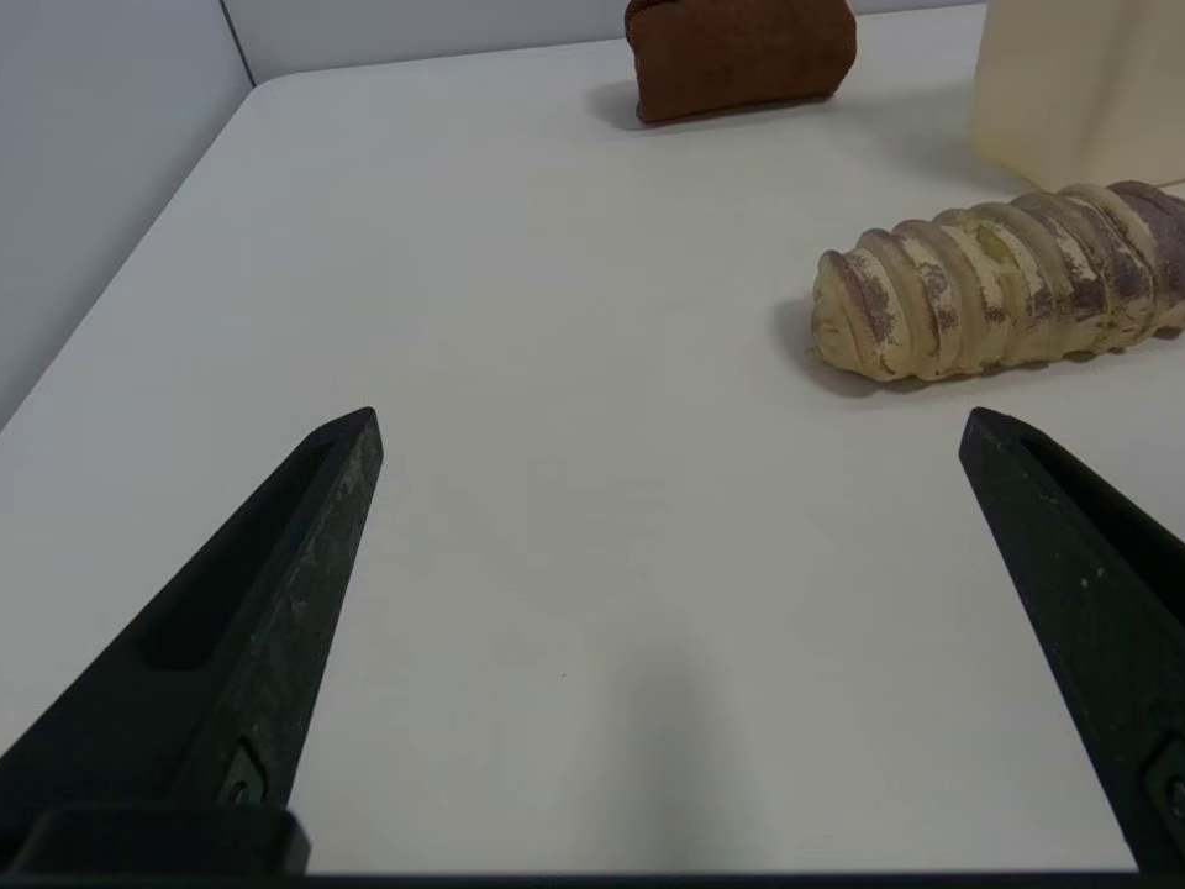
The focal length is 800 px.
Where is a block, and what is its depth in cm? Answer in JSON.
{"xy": [738, 56], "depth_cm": 44.2}
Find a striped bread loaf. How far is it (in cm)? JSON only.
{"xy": [1020, 282], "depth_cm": 26.9}
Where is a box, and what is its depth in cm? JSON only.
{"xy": [1143, 85], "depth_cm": 32.4}
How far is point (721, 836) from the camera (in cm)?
18.3
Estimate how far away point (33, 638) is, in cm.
24.4
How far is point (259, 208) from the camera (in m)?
0.446
